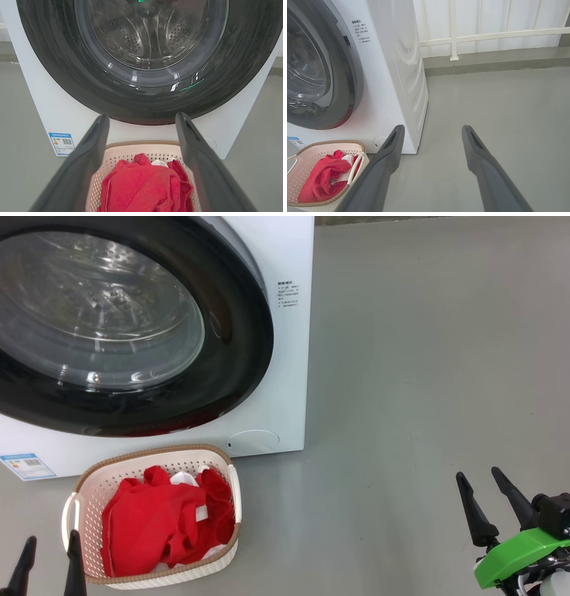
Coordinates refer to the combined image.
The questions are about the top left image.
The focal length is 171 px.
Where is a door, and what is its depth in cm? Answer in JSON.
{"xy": [256, 36], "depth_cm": 30.3}
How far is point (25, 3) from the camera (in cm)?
26.8
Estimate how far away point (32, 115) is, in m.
0.67
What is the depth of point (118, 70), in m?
0.39
